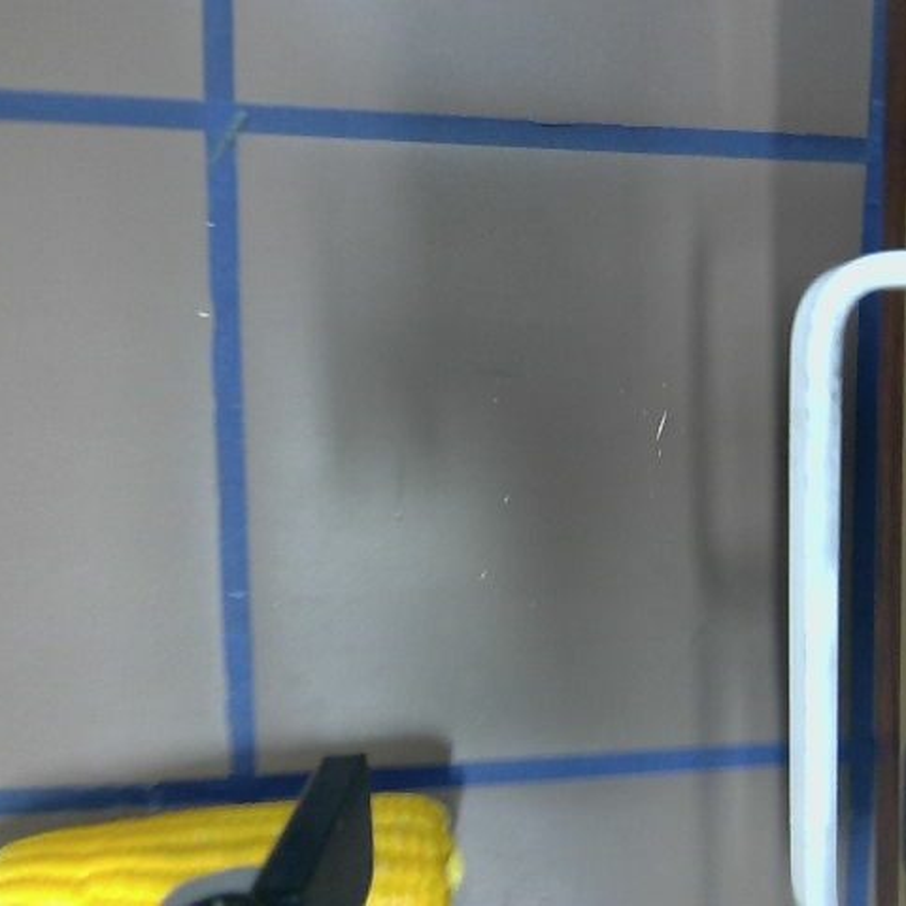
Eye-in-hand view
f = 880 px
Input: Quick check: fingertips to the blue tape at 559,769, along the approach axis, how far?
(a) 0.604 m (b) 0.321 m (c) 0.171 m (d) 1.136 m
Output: (c) 0.171 m
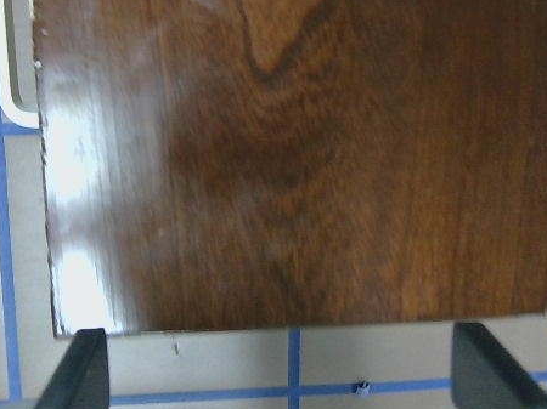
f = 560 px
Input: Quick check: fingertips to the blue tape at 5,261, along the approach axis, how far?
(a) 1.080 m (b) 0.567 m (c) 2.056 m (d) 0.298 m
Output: (d) 0.298 m
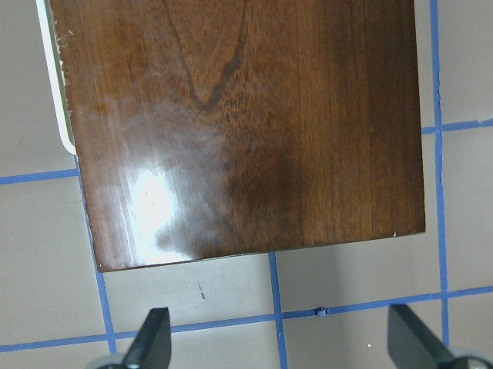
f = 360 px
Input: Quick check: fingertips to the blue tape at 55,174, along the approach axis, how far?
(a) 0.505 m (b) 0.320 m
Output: (b) 0.320 m
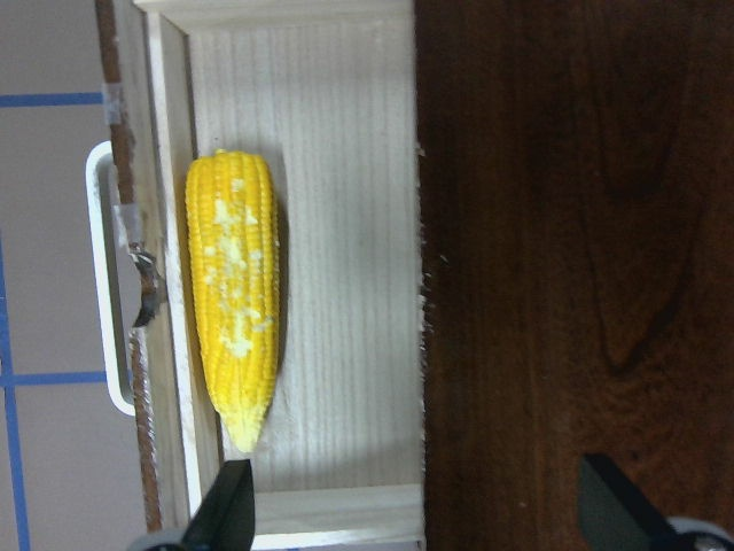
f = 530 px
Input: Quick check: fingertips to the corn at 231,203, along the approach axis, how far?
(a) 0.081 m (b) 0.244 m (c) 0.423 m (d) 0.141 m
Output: (d) 0.141 m
